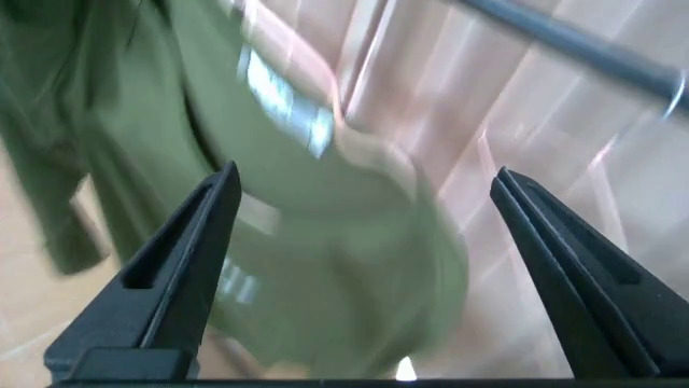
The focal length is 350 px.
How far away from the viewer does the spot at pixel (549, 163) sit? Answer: 526 mm.
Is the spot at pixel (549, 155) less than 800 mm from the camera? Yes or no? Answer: Yes.
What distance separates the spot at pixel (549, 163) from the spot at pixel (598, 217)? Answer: 110 mm.
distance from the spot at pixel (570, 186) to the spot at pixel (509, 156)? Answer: 97 mm.
